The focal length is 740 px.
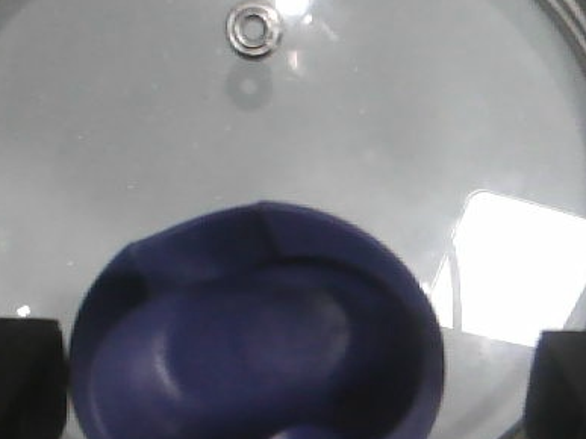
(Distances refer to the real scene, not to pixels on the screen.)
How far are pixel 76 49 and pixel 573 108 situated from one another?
109 millimetres

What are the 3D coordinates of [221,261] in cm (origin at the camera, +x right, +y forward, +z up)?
(-1.2, 12.0, -0.7)

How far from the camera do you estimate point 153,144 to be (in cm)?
16.7

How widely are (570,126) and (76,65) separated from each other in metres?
0.110

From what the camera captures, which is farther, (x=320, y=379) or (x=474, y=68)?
(x=474, y=68)

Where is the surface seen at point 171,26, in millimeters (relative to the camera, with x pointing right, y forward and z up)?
(-26, 158, 41)

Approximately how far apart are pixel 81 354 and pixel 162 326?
0.014m

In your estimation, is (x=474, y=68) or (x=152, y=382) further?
(x=474, y=68)

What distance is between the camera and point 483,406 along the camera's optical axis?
19.1 centimetres

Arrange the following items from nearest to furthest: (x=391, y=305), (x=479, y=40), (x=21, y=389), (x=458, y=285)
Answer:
1. (x=21, y=389)
2. (x=391, y=305)
3. (x=479, y=40)
4. (x=458, y=285)

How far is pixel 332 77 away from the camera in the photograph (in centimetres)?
16.2

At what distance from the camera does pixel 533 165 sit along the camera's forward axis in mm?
169

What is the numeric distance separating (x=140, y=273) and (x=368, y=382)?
1.74 inches

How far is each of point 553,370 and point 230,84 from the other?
0.094 meters

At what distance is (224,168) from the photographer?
0.555 feet

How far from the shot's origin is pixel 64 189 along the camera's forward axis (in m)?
0.171

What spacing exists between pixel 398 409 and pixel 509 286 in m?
0.063

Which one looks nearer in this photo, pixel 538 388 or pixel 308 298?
pixel 538 388

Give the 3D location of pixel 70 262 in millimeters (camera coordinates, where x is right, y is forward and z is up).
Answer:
(-53, 177, -10)

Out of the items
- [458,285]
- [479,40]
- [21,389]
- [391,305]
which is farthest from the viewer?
[458,285]

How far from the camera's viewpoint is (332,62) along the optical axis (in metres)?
0.161

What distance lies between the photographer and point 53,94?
163mm

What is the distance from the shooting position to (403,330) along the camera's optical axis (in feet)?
0.411
